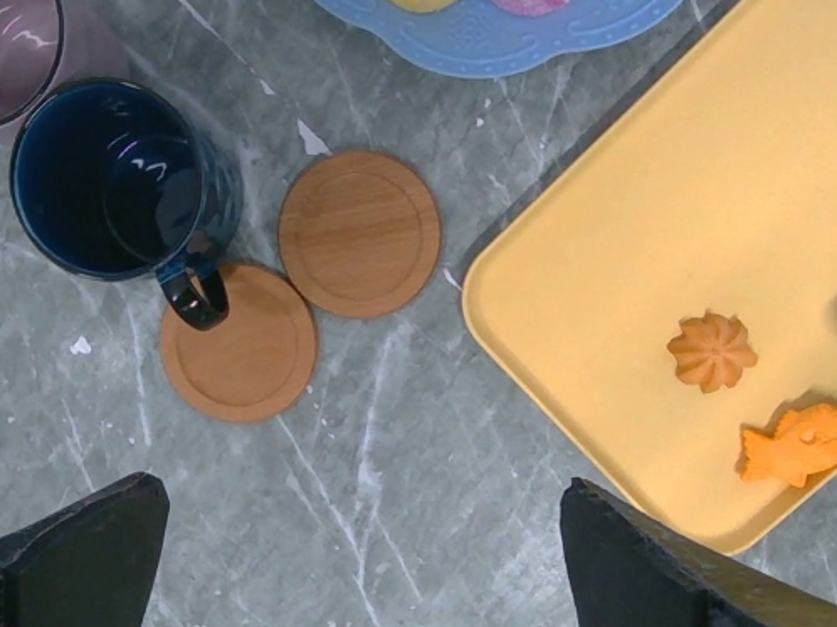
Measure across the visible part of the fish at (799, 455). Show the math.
Physical span ≈ 3.9 cm
Opposite edges: (789, 410), (805, 481)
Apparent span = √((805 - 789)² + (481 - 410)²) = 73 px
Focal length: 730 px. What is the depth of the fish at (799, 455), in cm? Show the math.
Distance from the camera = focal length · physical span / apparent span = 730 · 3.9 / 73 = 39.0 cm
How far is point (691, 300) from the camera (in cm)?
39.5
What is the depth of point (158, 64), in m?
0.397
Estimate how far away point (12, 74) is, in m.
0.393
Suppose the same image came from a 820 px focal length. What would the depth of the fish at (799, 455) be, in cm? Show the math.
Distance from the camera = focal length · physical span / apparent span = 820 · 3.9 / 73 = 43.8 cm
